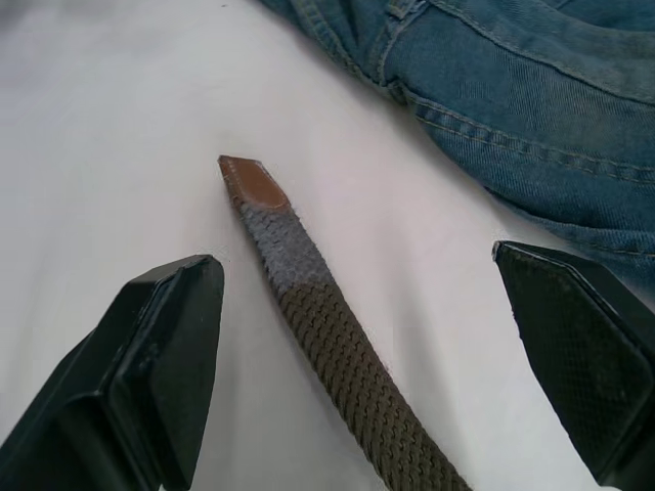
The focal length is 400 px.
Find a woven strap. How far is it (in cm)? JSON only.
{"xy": [399, 447], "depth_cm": 12.1}
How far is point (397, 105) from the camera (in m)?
0.22
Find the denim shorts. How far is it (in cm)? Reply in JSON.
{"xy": [533, 91], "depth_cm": 19.2}
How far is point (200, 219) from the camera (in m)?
0.20
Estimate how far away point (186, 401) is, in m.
0.07
